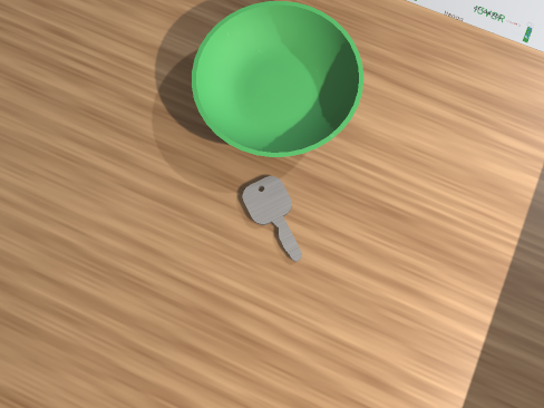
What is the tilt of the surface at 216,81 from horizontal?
roughly 40 deg
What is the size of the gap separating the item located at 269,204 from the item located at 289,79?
roughly 1.6 centimeters
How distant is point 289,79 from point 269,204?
roughly 8.9 centimeters
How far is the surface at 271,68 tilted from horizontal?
roughly 0 deg
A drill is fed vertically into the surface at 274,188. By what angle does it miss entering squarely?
roughly 0 deg
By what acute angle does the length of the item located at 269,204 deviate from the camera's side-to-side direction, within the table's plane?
roughly 64 deg
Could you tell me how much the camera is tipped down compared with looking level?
roughly 76 deg
